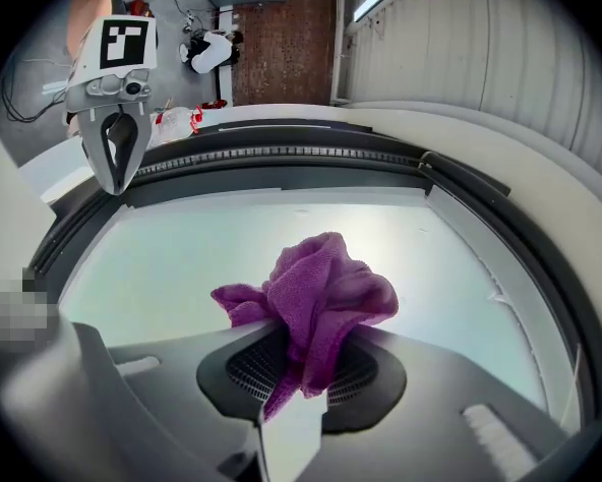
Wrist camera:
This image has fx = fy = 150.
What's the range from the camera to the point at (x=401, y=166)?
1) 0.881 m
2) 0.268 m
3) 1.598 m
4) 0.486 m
2)

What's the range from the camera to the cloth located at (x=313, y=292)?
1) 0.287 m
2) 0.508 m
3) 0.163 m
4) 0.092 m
4)

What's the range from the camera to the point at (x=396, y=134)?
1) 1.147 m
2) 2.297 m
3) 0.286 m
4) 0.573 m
1)

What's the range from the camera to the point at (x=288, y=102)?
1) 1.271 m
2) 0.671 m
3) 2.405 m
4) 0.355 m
3)

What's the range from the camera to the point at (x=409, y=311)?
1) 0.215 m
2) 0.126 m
2)

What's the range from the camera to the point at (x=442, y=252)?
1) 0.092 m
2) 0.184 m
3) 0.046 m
2)

